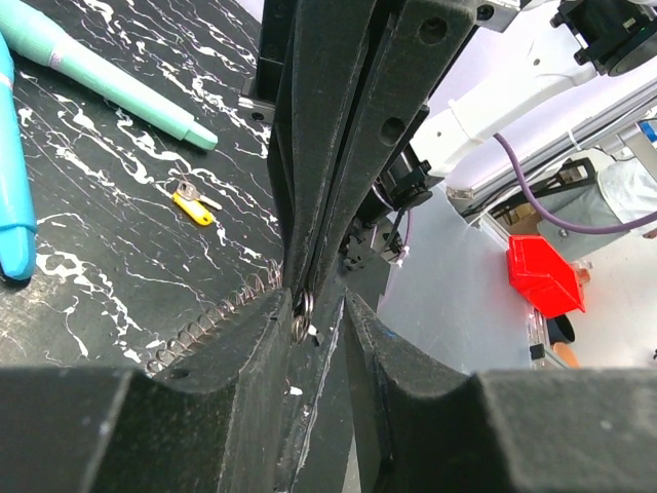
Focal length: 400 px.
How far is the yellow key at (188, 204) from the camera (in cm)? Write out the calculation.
Actual span ≈ 4.7 cm
Opposite edges: (176, 192), (209, 223)
Span in the image = √((209 − 176)² + (223 − 192)²) = 45 px
Depth = focal length × actual span ÷ span in the image = 400 × 4.7 ÷ 45 = 41.8 cm
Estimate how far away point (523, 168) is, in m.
0.79
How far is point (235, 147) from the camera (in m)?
0.52
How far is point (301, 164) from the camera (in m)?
0.14
